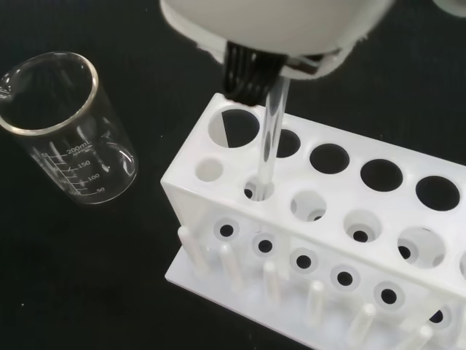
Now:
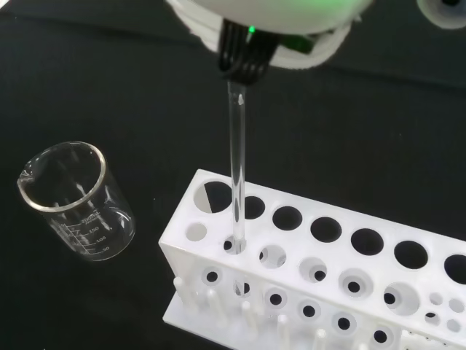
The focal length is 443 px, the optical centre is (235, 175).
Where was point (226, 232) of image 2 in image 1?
[248, 172]
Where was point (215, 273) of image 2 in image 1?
[230, 227]
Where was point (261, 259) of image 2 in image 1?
[292, 208]
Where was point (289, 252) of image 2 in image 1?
[330, 202]
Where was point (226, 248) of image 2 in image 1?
[246, 193]
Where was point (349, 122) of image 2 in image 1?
[404, 54]
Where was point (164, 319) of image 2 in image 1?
[166, 276]
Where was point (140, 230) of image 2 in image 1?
[143, 172]
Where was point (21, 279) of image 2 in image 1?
[2, 221]
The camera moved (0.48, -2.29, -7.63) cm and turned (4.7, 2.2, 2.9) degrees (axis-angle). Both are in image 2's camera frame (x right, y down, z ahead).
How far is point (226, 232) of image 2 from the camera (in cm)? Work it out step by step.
Same point in image 1: (248, 172)
Lens distortion: small
With the camera's turn undone = (248, 172) rotated by (-4.7, -2.2, -2.9) degrees = (232, 208)
Parallax in y = 208 - 232 = -24 px
Pixels from centre = 208 - 175 = 33 px
Depth = (focal length * move down - pixels from centre * move ahead) / parallax = (443 * (-2.29) - 33 * (-7.63)) / (-24) = (-1014.47 - (-251.79)) / (-24) = -762.68 / (-24) = 31.8 cm
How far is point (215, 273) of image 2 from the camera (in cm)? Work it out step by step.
Same point in image 1: (230, 227)
Lens distortion: small
With the camera's turn undone = (230, 227) rotated by (-4.7, -2.2, -2.9) degrees = (216, 265)
Parallax in y = 265 - 273 = -8 px, too small to triangulate
Depth ≈ 40.3 cm
